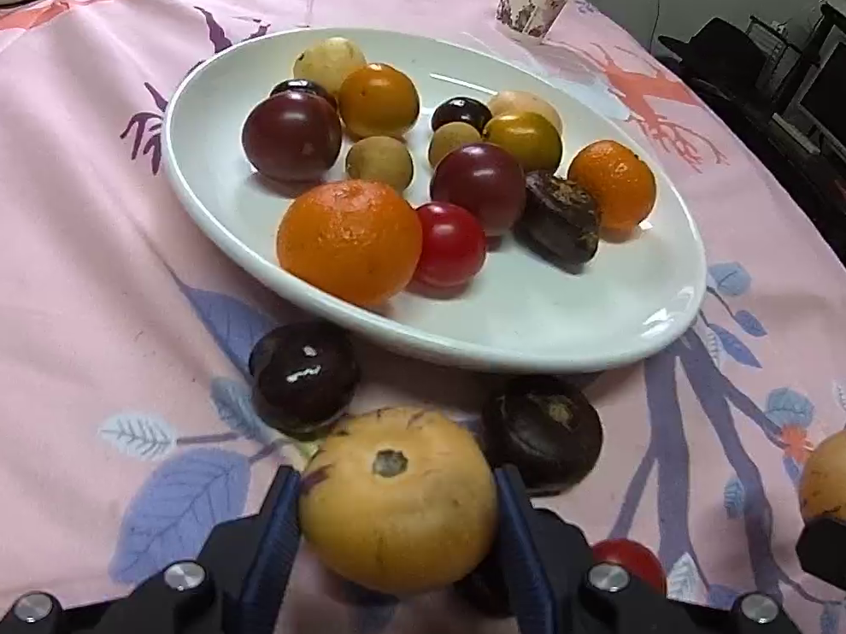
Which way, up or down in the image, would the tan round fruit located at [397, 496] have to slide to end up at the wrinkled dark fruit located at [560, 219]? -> up
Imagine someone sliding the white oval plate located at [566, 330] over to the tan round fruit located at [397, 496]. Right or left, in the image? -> left
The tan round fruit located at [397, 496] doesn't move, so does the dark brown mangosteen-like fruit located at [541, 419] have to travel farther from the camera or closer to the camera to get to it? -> closer
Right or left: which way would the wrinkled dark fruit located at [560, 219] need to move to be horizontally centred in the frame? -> left
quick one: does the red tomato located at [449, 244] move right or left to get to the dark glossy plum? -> left
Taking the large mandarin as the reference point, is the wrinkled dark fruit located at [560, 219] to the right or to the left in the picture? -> right
